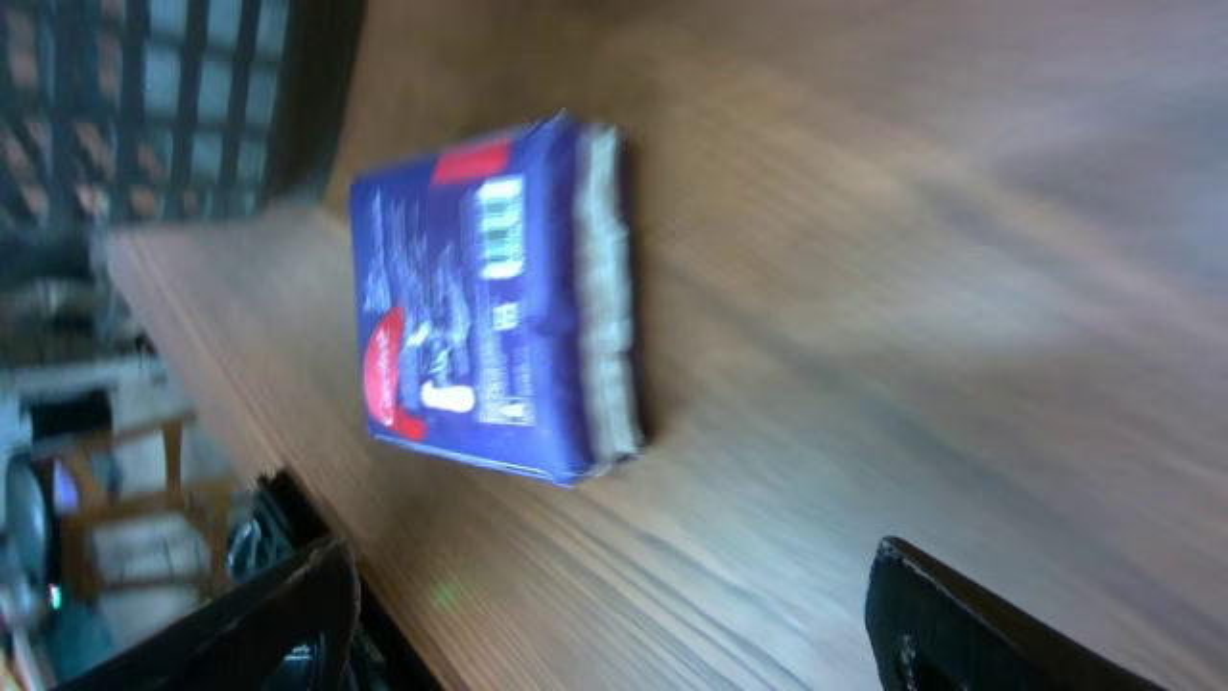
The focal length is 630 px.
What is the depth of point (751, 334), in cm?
22.6
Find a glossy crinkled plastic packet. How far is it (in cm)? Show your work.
Pixel: (492, 256)
Endpoints: (482, 140), (505, 469)
Size in the image = sqrt((505 - 482)^2 + (469 - 140)^2) = 330 px
Physical size: about 12.0 cm
Depth = focal length * physical size / size in the image = 630 * 12.0 / 330 = 22.9 cm
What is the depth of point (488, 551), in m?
0.329
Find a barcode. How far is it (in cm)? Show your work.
Pixel: (501, 192)
Endpoints: (499, 179), (499, 277)
Size in the image = 277 - 179 = 98 px
Physical size: about 3.4 cm
Depth = focal length * physical size / size in the image = 630 * 3.4 / 98 = 21.9 cm
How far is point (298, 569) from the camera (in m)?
0.080
